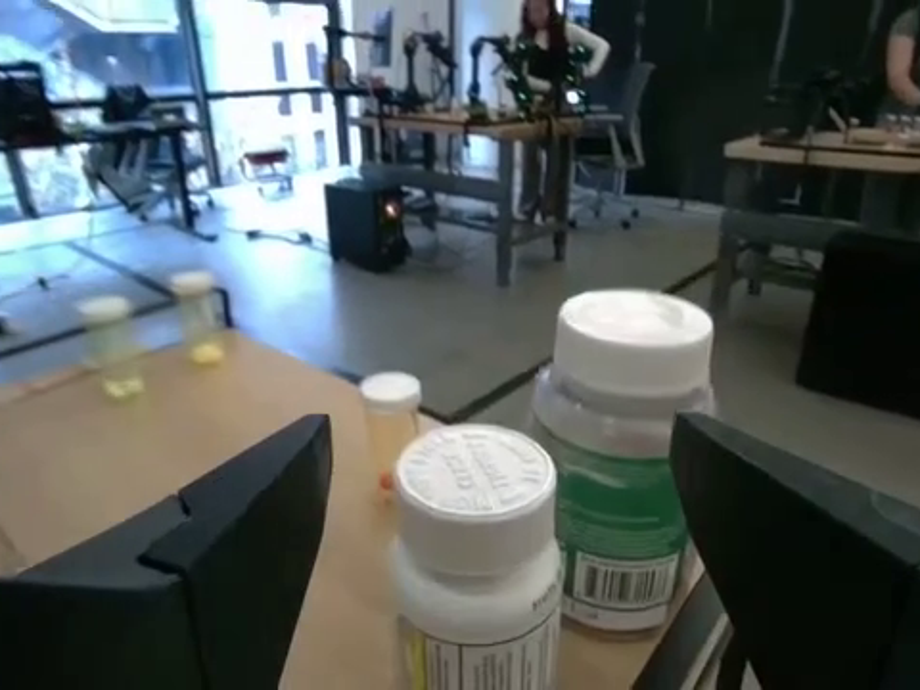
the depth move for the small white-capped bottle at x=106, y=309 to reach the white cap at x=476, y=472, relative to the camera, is closer
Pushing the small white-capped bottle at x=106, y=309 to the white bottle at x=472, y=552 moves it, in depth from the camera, closer
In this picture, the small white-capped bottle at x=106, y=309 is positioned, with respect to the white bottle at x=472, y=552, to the left.
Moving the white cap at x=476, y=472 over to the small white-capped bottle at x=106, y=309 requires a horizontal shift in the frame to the left.
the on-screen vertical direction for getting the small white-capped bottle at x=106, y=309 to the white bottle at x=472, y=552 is down
